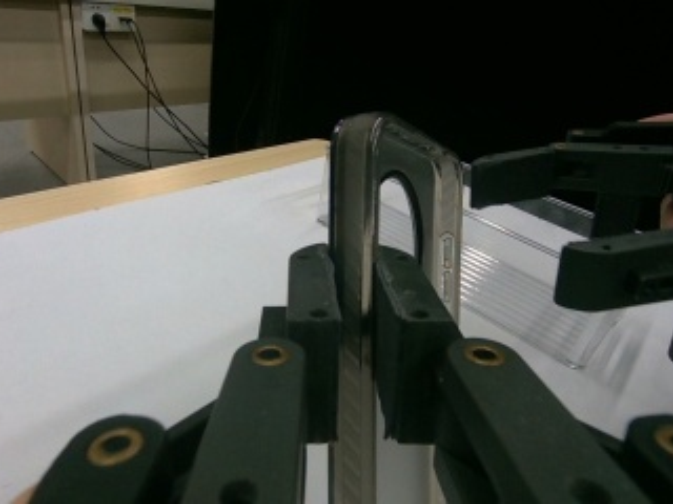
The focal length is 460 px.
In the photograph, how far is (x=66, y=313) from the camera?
27.9 centimetres

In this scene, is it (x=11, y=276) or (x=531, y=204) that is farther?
(x=531, y=204)

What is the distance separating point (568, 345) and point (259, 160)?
416mm

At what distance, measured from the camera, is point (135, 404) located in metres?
0.235

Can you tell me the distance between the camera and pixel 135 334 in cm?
27.7

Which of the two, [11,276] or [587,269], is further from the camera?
[11,276]

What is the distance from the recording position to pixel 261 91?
156.9 cm

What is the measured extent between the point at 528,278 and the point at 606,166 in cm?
20.2

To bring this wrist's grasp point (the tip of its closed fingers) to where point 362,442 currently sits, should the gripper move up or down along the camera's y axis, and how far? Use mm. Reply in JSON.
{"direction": "down", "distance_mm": 29}

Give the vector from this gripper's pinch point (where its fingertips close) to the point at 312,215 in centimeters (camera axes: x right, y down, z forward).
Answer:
(-2.8, -4.4, 33.8)

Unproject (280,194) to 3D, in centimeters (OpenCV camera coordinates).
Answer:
(-5.9, -6.1, 48.0)

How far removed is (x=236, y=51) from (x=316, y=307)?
159.0 centimetres

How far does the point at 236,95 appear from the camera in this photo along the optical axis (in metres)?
1.564

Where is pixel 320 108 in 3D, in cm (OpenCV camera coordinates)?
(-5.2, -45.9, 145.4)

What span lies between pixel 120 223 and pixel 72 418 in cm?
19.8

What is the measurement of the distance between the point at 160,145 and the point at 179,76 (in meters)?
0.479

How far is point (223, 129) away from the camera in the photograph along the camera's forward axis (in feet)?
5.292

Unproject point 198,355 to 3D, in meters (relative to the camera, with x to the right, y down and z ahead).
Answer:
(-0.084, 0.063, 0.273)

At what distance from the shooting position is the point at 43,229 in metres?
0.349

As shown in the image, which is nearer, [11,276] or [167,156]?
[11,276]

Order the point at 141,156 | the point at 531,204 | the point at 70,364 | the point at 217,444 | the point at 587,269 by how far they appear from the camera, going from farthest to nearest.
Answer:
the point at 141,156 → the point at 531,204 → the point at 70,364 → the point at 587,269 → the point at 217,444

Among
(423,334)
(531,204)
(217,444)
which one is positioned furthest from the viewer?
(531,204)

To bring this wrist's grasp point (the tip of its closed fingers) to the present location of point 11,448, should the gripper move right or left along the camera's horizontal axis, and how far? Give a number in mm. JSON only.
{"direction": "left", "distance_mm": 154}

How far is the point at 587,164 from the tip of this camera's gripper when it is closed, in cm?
16.2

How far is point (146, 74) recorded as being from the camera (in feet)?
5.152

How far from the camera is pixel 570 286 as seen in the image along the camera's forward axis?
149 millimetres

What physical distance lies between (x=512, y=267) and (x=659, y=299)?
0.873ft
